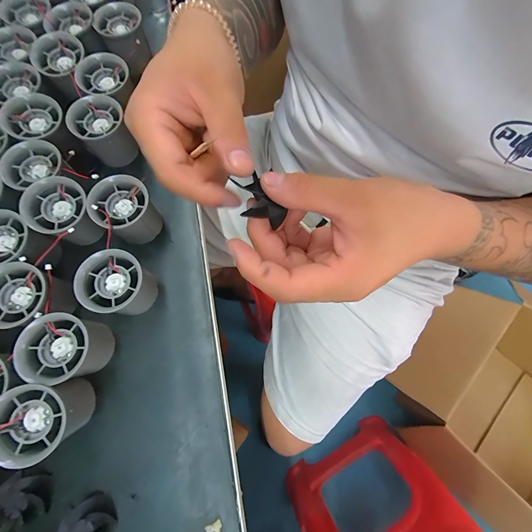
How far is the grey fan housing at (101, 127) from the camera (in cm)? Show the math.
Endpoints: (75, 101), (132, 162)
Physical size ≈ 9.5 cm
Size in pixels = √((132 − 75)² + (162 − 101)²) = 83 px
Focal length ≈ 270 px
Distance = focal length × physical size ÷ size in pixels = 270 × 9.5 ÷ 83 = 30.9 cm
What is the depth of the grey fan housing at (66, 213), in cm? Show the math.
Endpoints: (21, 196), (103, 234)
Physical size ≈ 9.2 cm
Size in pixels = √((103 − 21)² + (234 − 196)²) = 90 px
Distance = focal length × physical size ÷ size in pixels = 270 × 9.2 ÷ 90 = 27.6 cm
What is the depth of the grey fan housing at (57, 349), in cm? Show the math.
Endpoints: (13, 349), (114, 349)
Physical size ≈ 9.1 cm
Size in pixels = 114 − 13 = 101 px
Distance = focal length × physical size ÷ size in pixels = 270 × 9.1 ÷ 101 = 24.3 cm
